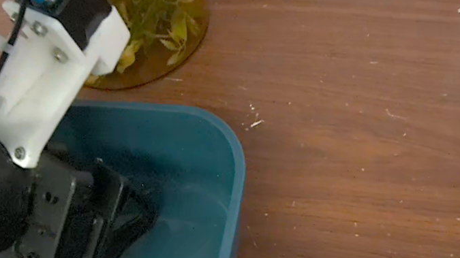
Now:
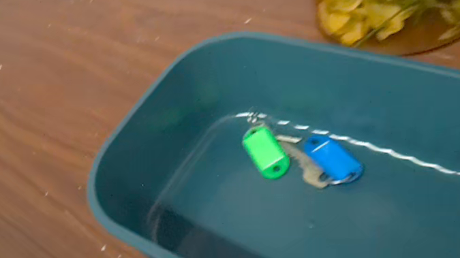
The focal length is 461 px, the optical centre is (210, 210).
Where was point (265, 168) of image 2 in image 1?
hidden
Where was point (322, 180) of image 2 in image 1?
hidden
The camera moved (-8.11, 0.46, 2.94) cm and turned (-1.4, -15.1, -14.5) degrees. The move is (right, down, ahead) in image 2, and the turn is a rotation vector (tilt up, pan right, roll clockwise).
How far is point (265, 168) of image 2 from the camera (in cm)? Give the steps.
In image 1: hidden, so can't triangulate
Estimated depth ≈ 33.5 cm
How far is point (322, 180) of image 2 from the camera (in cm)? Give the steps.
In image 1: hidden, so can't triangulate
Estimated depth ≈ 32.0 cm
